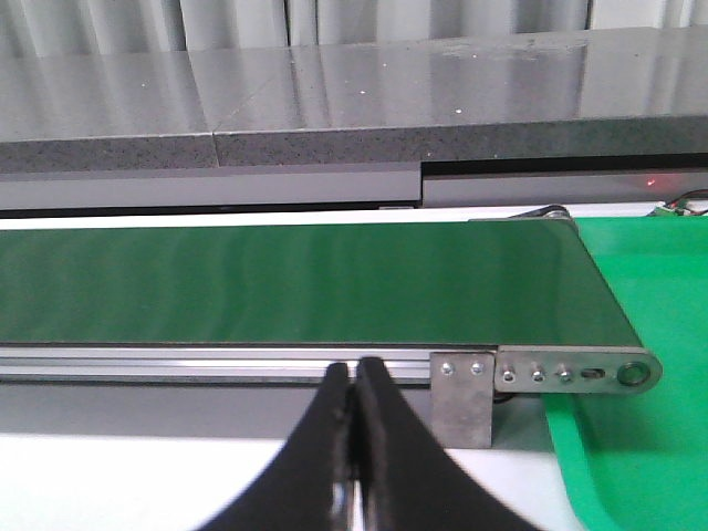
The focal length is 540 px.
- Is the surface at (51, 376) less than 56 cm out from the lens?
(A) Yes
(B) No
- (A) Yes
- Is the surface at (116, 372) less than 20 cm out from the lens?
(A) No
(B) Yes
- (A) No
- Is the surface at (636, 274) less than 30 cm out from the lens?
(A) Yes
(B) No
- (B) No
